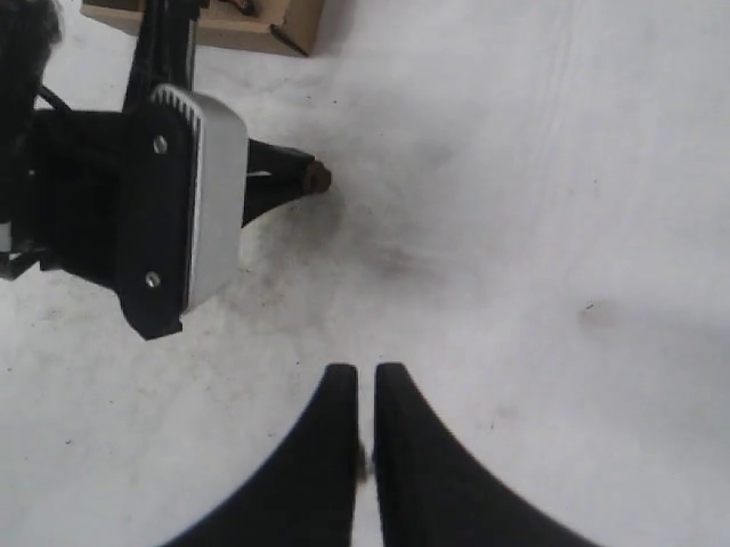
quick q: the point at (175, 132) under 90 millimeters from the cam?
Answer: no
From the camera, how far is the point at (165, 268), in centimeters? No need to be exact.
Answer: 16
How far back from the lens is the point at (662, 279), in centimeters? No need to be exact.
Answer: 26
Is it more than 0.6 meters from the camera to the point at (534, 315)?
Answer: no
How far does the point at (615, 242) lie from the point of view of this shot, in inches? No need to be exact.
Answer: 10
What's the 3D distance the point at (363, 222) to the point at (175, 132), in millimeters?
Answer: 169
